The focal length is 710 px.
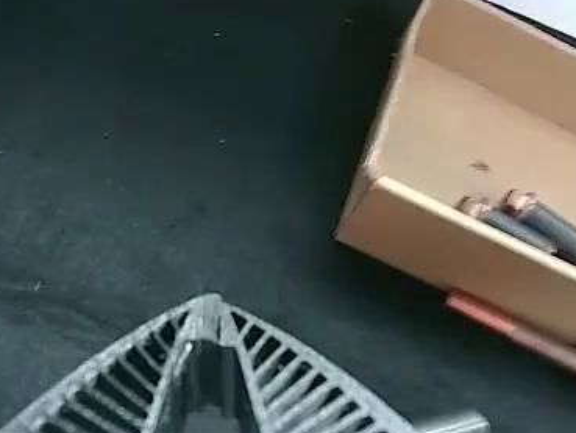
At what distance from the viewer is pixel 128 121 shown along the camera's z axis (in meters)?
0.25

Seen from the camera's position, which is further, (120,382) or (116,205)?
(116,205)

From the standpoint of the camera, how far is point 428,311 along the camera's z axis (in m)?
0.25

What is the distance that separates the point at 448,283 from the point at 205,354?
0.537ft

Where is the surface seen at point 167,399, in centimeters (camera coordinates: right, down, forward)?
(-1.7, 2.6, 10.2)

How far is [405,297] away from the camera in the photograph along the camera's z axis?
0.818 feet

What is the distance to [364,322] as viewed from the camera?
236 mm

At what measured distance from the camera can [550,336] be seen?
10.28 inches

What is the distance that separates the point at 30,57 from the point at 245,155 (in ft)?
0.28

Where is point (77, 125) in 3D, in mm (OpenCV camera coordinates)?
(-73, -31, 243)

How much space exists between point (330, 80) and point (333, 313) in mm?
121

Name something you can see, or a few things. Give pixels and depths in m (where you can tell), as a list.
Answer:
- box (500, 271): 0.248 m
- loose sleeve (453, 432)

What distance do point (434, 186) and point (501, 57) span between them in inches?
3.81

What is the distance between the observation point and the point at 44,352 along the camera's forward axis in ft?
0.62

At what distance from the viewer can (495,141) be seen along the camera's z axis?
331 mm

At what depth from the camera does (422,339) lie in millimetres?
241

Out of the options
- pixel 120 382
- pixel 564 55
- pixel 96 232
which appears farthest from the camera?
pixel 564 55

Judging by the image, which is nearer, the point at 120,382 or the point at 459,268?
the point at 120,382
